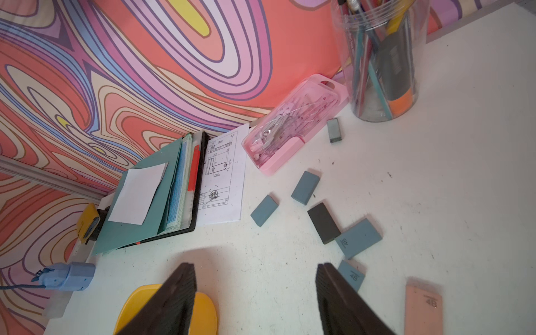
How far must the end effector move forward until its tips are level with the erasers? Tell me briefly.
For the fingertips to be even with the erasers, the arm must advance 7.3 in.
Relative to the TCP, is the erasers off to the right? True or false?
true
